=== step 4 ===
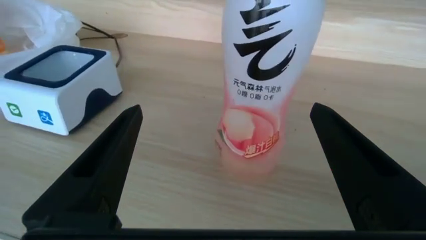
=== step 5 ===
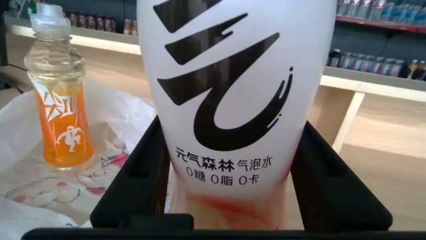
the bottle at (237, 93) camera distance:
7 cm
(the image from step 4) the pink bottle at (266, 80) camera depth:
15 cm
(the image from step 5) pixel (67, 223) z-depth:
26 cm
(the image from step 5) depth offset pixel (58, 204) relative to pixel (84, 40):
-16 cm
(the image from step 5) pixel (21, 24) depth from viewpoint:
46 cm
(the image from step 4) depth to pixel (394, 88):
39 cm
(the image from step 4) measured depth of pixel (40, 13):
48 cm
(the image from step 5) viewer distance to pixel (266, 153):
8 cm
